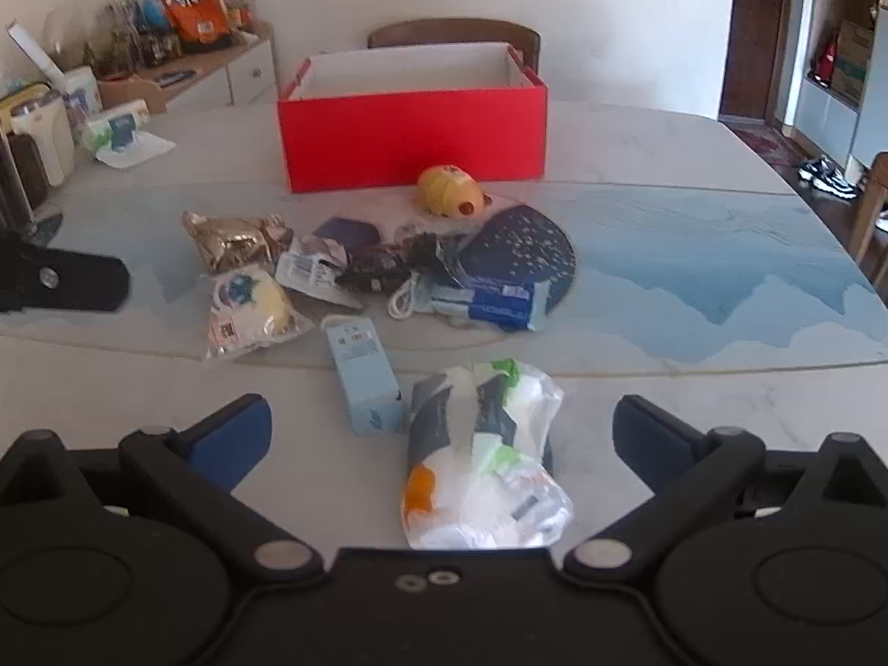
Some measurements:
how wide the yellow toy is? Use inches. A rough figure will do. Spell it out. two inches
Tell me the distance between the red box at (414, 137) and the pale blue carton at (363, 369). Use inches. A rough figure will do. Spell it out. twelve inches
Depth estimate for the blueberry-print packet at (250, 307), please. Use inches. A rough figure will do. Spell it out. fourteen inches
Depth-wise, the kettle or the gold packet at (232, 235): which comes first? the gold packet
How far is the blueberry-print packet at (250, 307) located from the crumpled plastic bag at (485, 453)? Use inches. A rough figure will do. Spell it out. eight inches
